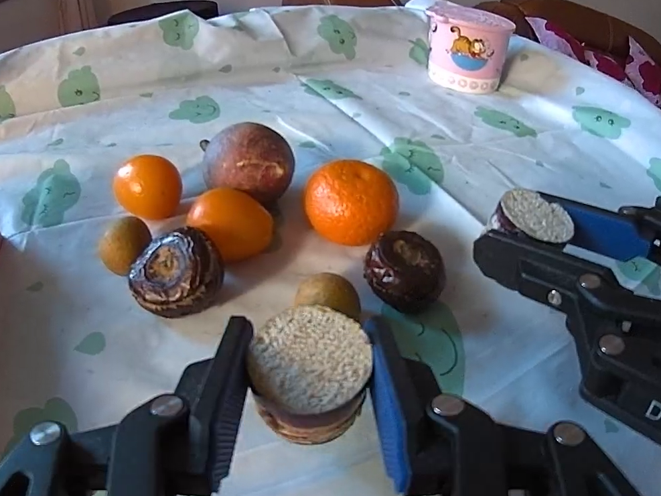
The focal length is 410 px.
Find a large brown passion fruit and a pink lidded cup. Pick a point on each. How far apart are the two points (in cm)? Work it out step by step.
Large brown passion fruit: pixel (249, 163), depth ≈ 19.3 cm
Pink lidded cup: pixel (468, 51), depth ≈ 37.9 cm
Difference across the image ≈ 24.9 cm
Depth difference = 37.9 - 19.3 = 18.6 cm
Straight-line distance = sqrt(difference across the image^2 + depth difference^2) = sqrt(24.9^2 + 18.6^2) = 31.1 cm
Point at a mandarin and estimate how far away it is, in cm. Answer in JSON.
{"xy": [351, 202], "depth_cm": 18.4}
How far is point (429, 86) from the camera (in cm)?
40.8
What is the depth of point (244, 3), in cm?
220.2
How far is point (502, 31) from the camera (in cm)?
36.1
